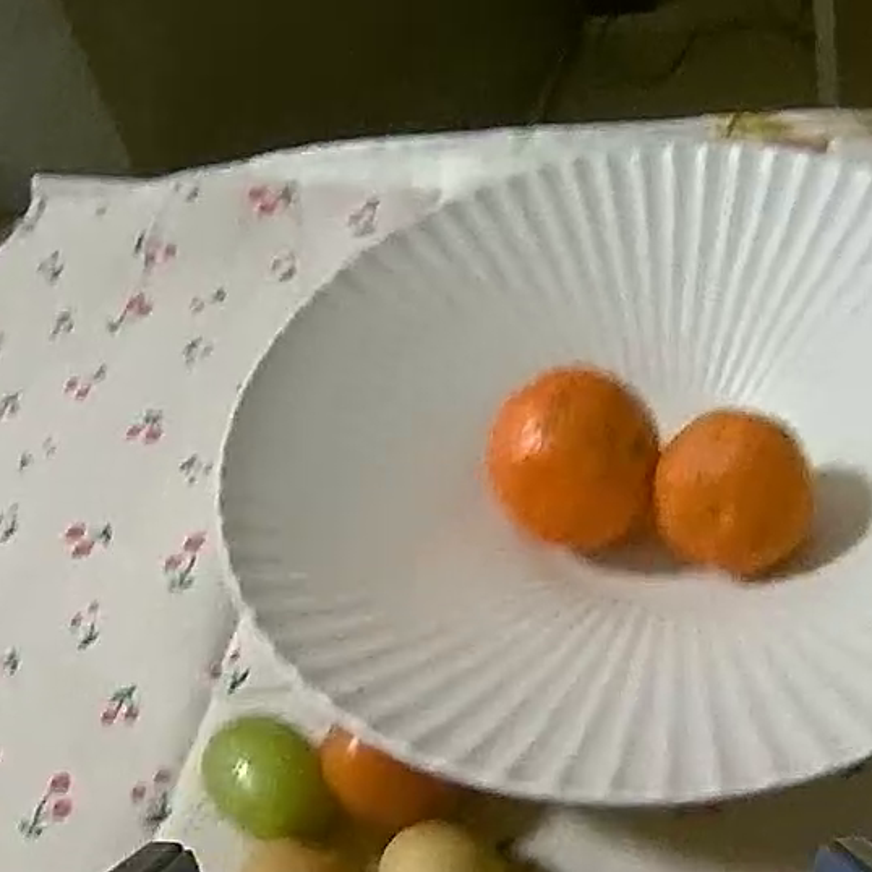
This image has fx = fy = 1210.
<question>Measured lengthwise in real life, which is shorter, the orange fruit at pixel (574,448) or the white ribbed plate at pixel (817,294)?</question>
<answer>The orange fruit</answer>
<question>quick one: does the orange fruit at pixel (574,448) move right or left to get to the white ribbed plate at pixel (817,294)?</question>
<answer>Right</answer>
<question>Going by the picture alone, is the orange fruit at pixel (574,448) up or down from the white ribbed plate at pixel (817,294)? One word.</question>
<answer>Down</answer>
